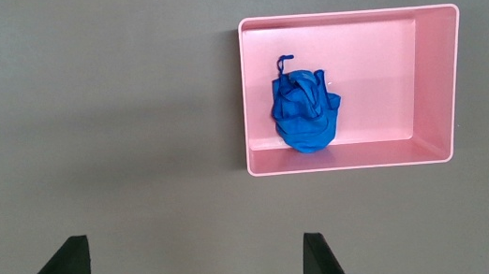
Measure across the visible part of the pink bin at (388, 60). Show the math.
Real size ~ 33.0 cm
Edges: (243, 97), (455, 83)
Apparent size = sqrt((455 - 243)**2 + (97 - 83)**2) = 212 px
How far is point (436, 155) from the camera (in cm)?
57.9
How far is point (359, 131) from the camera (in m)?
0.650
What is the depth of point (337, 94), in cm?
63.7
